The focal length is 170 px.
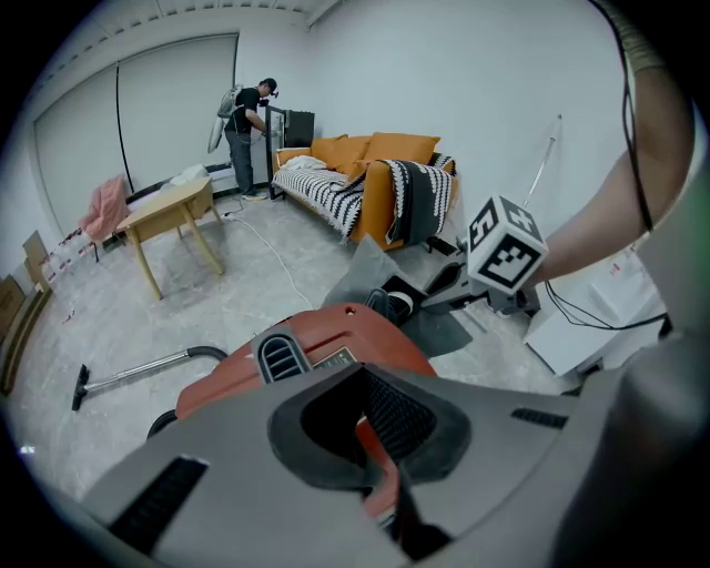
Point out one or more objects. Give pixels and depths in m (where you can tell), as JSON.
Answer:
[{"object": "orange sofa", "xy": [371, 179], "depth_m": 0.574}, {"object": "wooden table", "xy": [171, 216]}, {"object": "metal floor wand", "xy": [133, 373]}, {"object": "distant person", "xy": [246, 121]}]

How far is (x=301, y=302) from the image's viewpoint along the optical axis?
73.6 cm

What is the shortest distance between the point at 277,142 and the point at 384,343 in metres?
2.476

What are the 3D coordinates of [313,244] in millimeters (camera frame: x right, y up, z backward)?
(-303, 256, -1101)

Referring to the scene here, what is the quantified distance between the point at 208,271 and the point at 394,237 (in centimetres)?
108.7

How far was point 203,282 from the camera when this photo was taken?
0.754 metres

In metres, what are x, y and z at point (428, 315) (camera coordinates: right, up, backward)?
(0.125, -0.059, -0.282)

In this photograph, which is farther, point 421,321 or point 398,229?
point 398,229

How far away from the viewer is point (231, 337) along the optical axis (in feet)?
1.845

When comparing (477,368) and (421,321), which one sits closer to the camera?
(421,321)

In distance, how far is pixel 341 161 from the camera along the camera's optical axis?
4.018ft

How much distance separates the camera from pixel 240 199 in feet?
6.033

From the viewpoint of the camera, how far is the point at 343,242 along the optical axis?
80.0 cm

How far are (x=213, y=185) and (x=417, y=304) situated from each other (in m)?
3.078

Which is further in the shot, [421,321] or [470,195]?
[470,195]

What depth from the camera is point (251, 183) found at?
172.2 cm

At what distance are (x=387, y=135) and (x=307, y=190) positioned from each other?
0.664m

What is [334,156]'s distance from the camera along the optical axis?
1.303m
